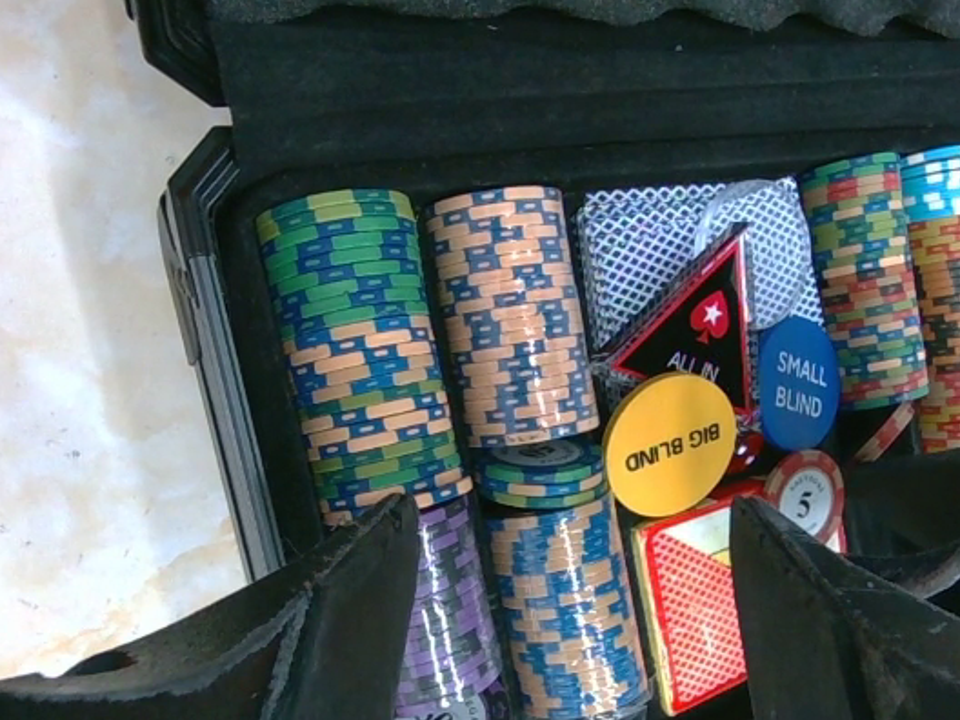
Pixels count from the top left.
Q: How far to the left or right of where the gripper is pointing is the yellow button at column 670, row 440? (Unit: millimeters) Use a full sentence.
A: In the left-right direction, the yellow button at column 670, row 440 is displaced from the claw by 30 millimeters right.
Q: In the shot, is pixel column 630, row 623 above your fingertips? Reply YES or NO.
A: NO.
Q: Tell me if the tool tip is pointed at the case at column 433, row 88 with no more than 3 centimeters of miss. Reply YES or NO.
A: NO
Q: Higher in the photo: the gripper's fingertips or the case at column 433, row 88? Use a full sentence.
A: The case at column 433, row 88 is higher in the photo.
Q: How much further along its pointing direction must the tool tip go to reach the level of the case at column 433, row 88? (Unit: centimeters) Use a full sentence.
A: Measured along the approach axis, the fingertips are short of the case at column 433, row 88 by 9.1 centimeters.
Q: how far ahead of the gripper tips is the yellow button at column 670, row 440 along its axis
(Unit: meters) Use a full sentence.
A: To be level with the yellow button at column 670, row 440, the gripper must still advance 0.072 meters.
